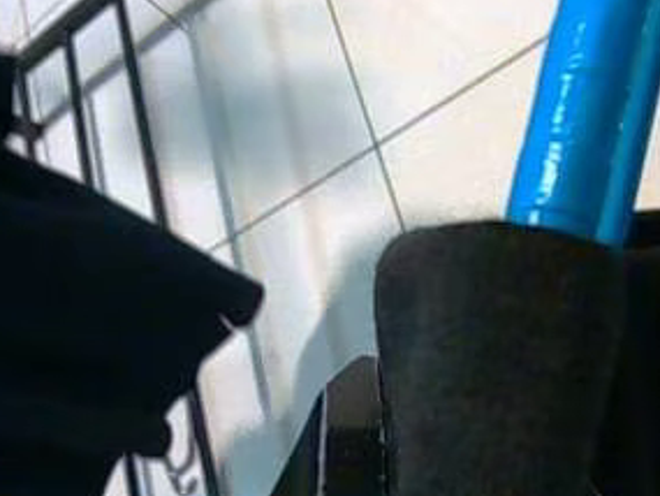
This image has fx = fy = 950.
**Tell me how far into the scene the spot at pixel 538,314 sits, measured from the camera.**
61 mm

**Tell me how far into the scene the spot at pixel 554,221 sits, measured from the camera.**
69 mm

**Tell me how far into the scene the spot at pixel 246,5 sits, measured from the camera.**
1218 mm

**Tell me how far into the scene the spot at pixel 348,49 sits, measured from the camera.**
1080 mm

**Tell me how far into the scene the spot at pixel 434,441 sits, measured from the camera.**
61 mm

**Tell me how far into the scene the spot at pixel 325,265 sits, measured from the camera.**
1038 mm

